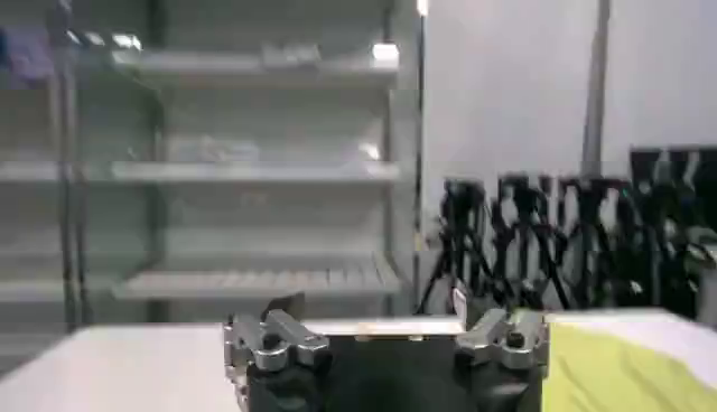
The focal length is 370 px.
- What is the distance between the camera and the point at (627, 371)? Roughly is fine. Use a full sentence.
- Looking through the camera, the point at (627, 371) is about 0.5 metres away.
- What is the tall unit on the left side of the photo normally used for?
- It is normally used for storing or displaying things.
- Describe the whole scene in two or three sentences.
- A gripper reaches in from the bottom edge over a white surface, with a yellow-green sheet of material lying on the right. Behind it are pale shelves on the left and a row of black stands against a light wall on the right. The picture is rather blurry.
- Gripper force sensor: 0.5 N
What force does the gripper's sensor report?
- The gripper's force sensor reports 0.5 N.
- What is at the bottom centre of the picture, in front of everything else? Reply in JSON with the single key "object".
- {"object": "robot gripper"}
